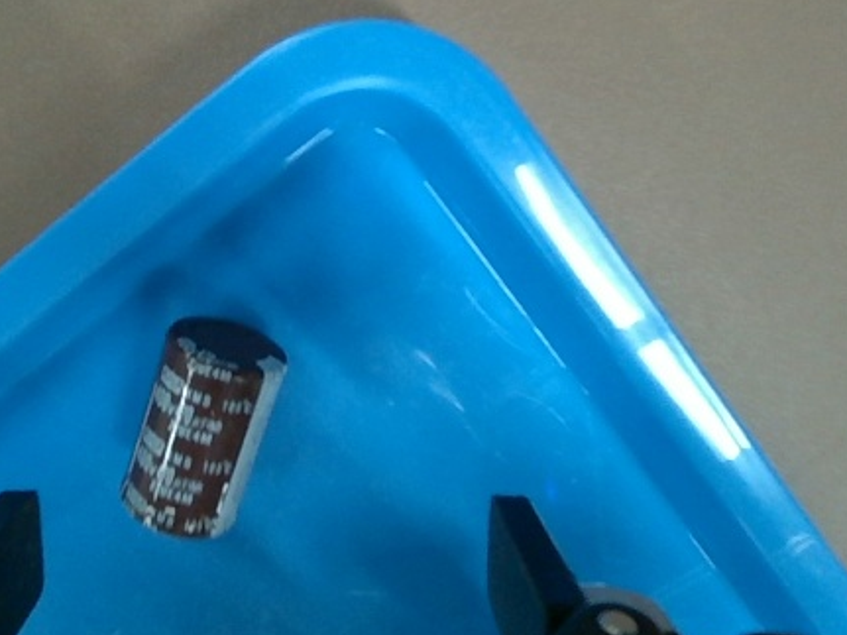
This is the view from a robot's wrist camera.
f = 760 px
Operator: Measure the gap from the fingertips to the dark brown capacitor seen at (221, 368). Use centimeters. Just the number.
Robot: 3.7
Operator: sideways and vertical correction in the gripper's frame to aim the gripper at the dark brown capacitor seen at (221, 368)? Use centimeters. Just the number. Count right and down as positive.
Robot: -1.0, -3.5
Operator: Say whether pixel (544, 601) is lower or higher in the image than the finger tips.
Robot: lower
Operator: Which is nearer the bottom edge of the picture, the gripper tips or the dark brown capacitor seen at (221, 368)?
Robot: the gripper tips
